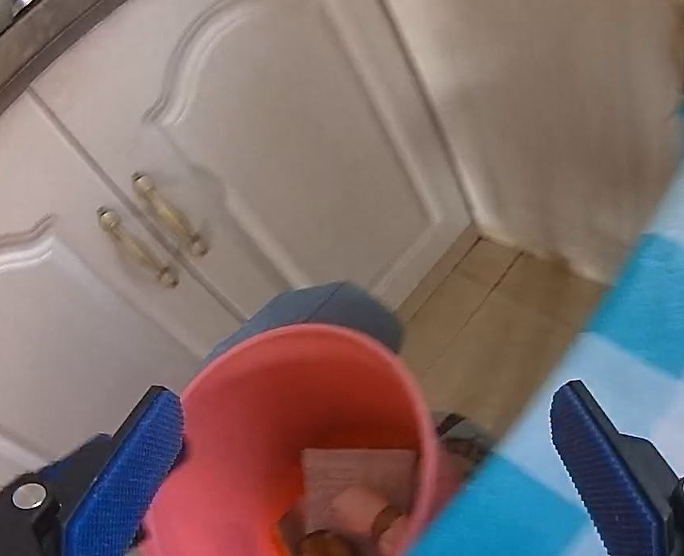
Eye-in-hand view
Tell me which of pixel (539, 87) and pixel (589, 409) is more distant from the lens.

Pixel (539, 87)

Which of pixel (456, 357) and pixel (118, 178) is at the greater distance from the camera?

Pixel (456, 357)

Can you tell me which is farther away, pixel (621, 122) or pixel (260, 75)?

Pixel (260, 75)

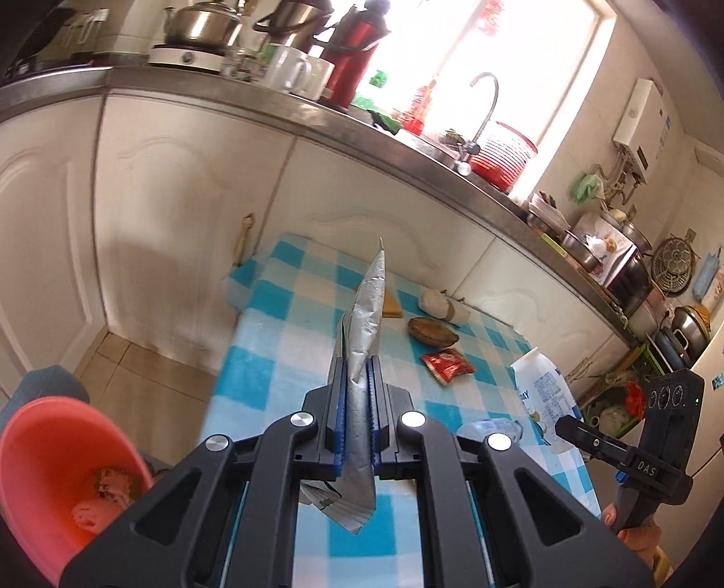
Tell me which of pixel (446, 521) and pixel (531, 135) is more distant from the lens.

Pixel (531, 135)

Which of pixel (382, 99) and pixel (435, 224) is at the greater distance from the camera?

Pixel (382, 99)

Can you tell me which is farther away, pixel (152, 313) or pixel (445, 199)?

Pixel (152, 313)

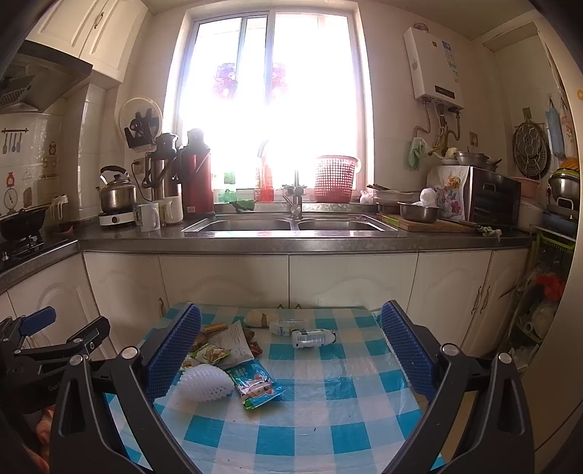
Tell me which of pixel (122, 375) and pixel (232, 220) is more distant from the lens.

Pixel (232, 220)

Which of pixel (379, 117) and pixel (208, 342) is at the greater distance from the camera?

Pixel (379, 117)

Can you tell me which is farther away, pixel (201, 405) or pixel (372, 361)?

Pixel (372, 361)

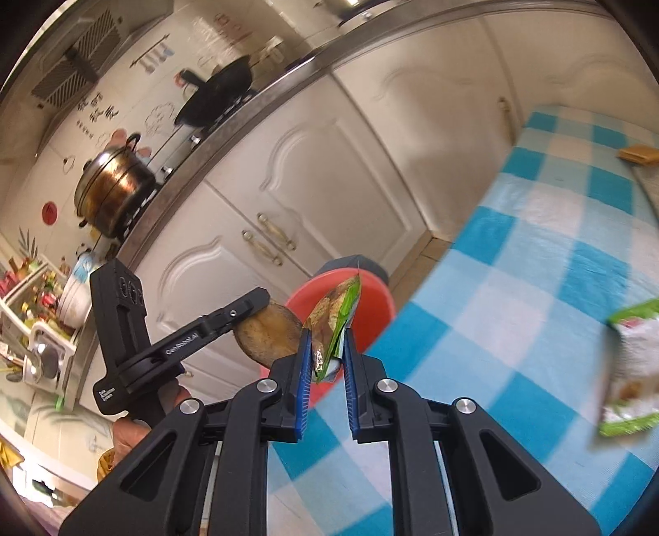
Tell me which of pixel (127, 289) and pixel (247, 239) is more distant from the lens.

Pixel (247, 239)

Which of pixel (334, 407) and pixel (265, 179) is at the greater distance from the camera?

Pixel (265, 179)

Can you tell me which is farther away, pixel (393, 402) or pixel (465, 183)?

Pixel (465, 183)

